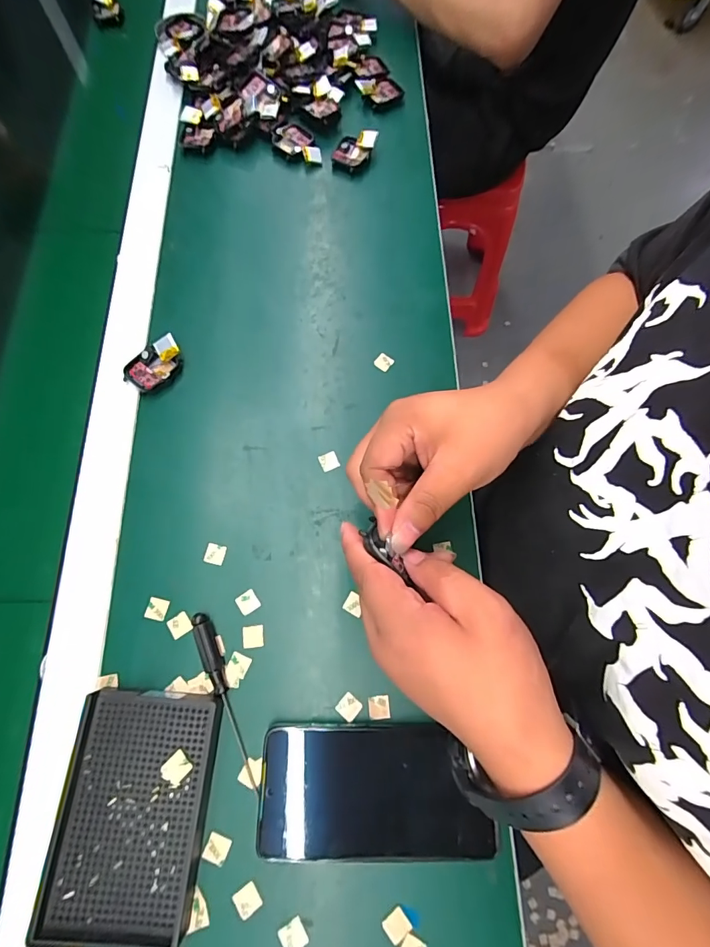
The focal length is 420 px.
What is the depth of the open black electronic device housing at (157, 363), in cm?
38.6
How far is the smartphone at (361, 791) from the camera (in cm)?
29.1
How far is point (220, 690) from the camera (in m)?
0.302
